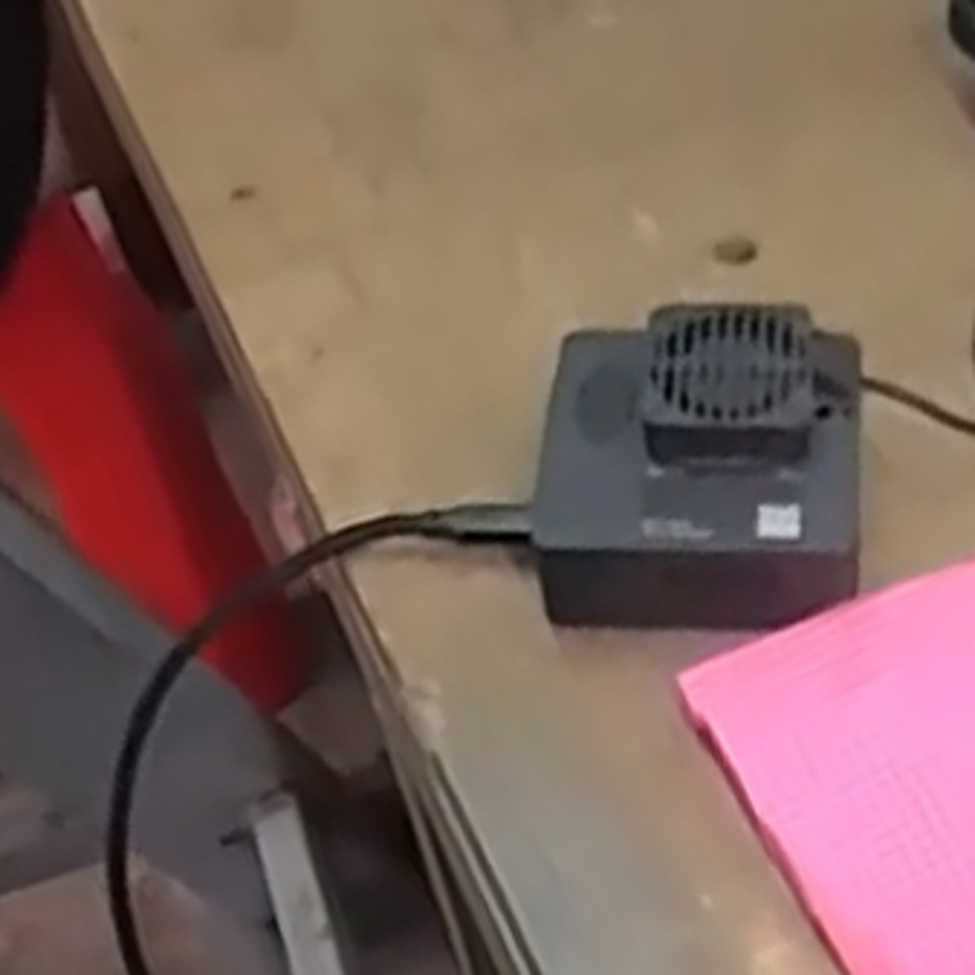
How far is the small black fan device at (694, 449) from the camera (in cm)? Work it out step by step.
Edge pixels: (536, 469), (862, 469)
Real size ~ 8.0 cm
Size in the image = 862 - 536 = 326 px
Focal length ~ 1890 px
Distance = focal length * real size / size in the image = 1890 * 8.0 / 326 = 46.4 cm
